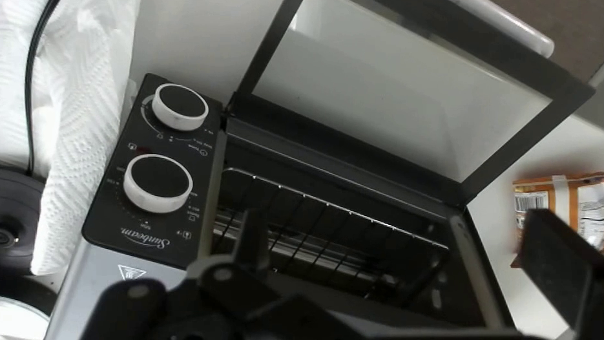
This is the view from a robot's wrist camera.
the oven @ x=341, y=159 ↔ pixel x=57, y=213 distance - 0.257 m
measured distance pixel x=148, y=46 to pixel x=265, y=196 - 0.170 m
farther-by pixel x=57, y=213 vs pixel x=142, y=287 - 0.288 m
